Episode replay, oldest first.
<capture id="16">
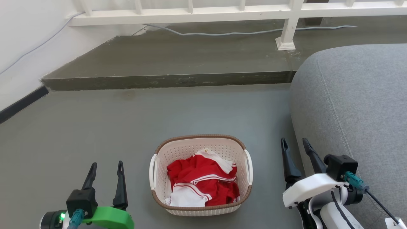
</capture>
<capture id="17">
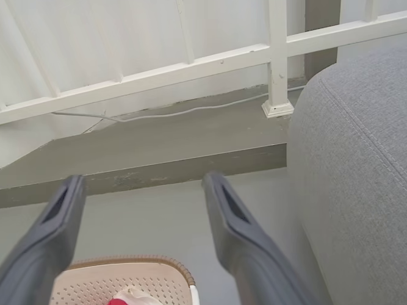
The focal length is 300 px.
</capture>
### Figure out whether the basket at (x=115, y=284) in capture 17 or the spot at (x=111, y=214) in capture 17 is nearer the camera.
the basket at (x=115, y=284) in capture 17

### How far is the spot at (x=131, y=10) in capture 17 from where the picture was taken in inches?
35.8 inches

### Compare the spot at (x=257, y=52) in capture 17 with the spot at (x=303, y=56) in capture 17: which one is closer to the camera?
the spot at (x=257, y=52) in capture 17

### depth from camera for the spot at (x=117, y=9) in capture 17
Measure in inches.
35.4 inches

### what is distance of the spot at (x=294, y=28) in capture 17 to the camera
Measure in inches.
39.7 inches

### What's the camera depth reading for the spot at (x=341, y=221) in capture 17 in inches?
14.0 inches

